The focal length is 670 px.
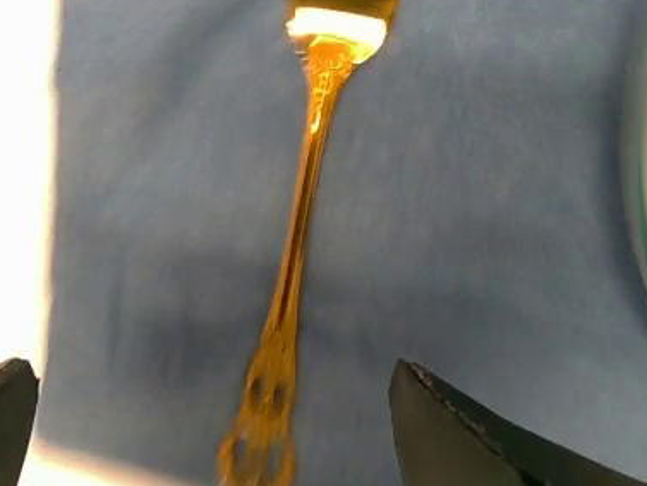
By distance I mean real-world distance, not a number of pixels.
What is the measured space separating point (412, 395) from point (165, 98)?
0.341 feet

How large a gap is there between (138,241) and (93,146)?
30mm

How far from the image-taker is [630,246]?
173 millimetres

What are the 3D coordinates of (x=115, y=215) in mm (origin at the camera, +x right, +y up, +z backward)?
(-62, 8, -195)

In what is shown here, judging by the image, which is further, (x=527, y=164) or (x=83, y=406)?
(x=83, y=406)

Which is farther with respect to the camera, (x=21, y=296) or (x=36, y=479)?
(x=36, y=479)

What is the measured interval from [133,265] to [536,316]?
0.115 m

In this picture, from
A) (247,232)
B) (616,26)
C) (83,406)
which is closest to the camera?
(616,26)

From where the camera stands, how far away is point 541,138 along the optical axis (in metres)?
0.171

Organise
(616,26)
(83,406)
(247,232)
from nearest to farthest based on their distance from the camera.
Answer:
(616,26), (247,232), (83,406)

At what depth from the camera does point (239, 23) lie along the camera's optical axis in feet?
0.576

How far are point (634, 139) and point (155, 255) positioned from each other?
127 millimetres

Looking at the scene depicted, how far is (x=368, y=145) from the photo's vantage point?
0.178 m

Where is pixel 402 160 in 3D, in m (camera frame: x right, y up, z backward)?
(0.020, 0.021, -0.178)

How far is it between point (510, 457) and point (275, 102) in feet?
0.375

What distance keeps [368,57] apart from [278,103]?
2.5 centimetres

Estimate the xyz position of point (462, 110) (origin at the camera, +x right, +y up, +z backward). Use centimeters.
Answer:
(3.3, 3.2, -17.2)

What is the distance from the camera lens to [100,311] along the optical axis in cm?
20.5

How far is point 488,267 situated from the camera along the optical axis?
18.1cm

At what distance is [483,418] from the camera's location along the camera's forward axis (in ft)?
0.368

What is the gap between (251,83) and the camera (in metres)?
0.179

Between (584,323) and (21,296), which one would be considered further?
(21,296)

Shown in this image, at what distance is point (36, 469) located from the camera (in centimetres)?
22.9
